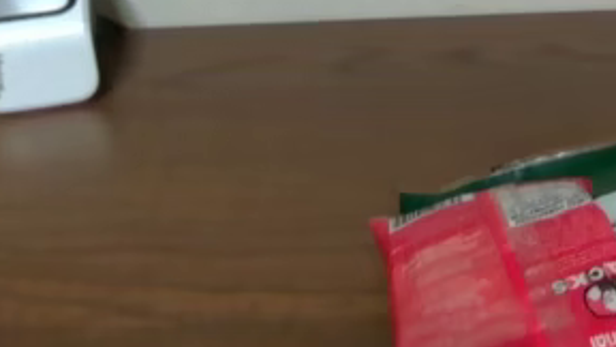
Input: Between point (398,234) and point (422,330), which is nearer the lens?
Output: point (422,330)
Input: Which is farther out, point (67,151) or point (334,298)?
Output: point (67,151)
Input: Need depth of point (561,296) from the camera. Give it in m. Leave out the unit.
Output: 0.259
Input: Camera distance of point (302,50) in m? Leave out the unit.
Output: 0.563
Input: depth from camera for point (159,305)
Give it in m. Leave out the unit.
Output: 0.342
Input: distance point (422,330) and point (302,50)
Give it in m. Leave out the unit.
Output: 0.335
